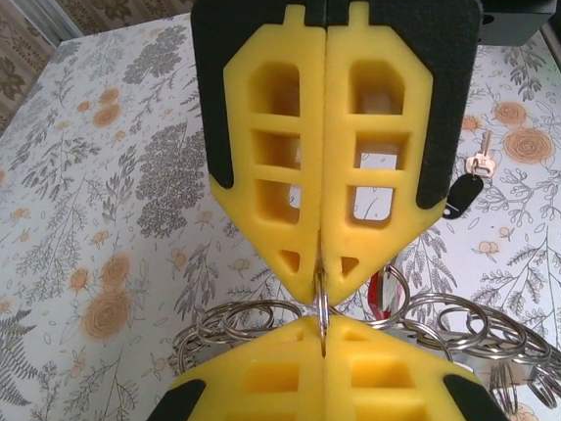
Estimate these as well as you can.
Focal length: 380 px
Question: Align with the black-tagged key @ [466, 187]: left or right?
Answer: right

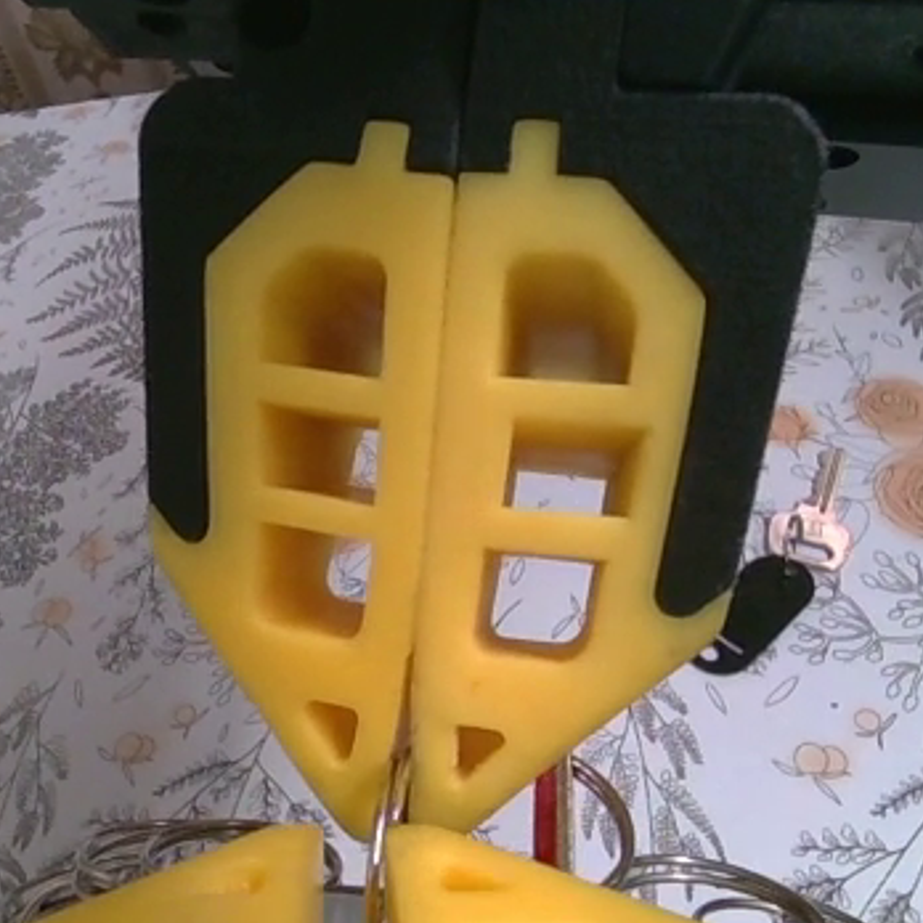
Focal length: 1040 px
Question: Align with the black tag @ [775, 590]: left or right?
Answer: right

